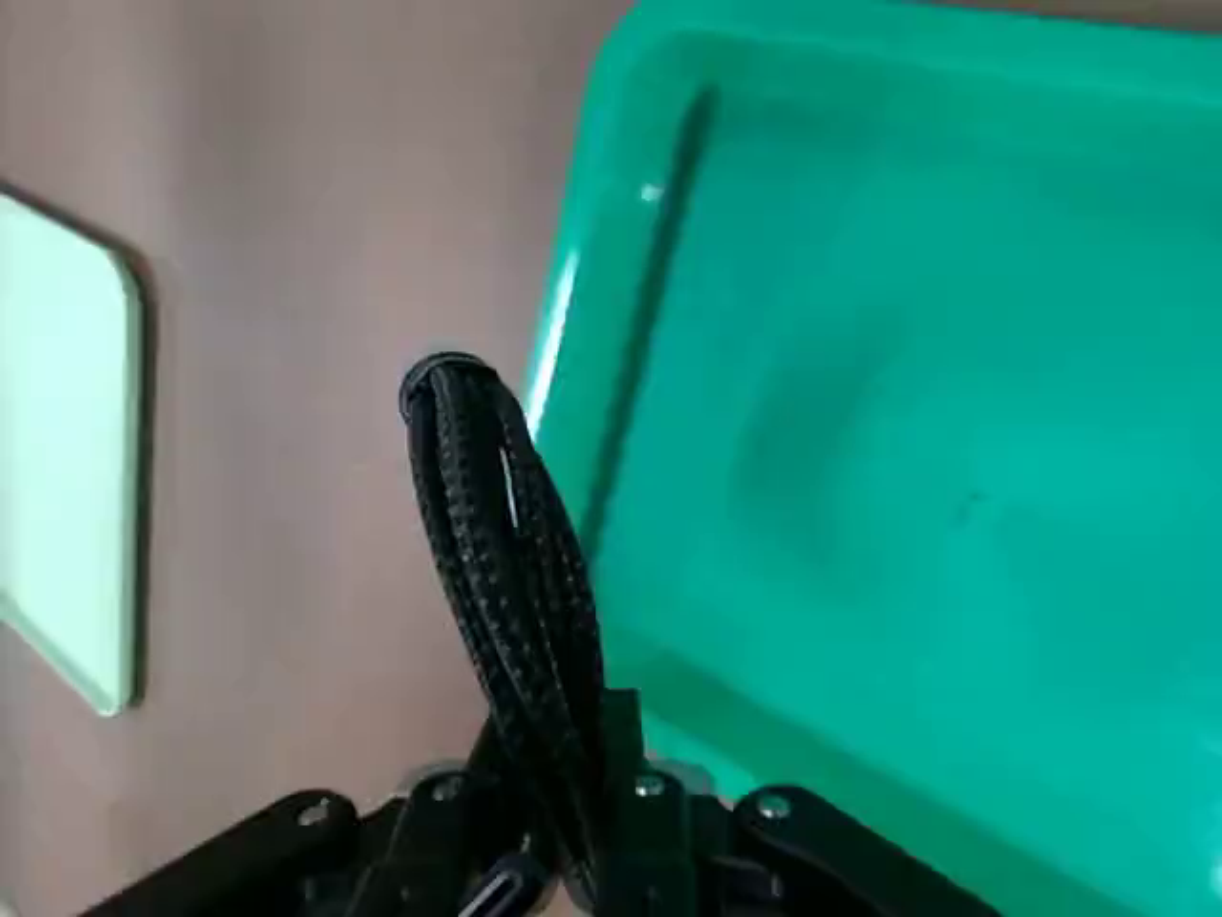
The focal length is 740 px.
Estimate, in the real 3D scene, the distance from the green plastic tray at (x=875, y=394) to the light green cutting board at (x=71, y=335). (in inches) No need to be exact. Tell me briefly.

21 in

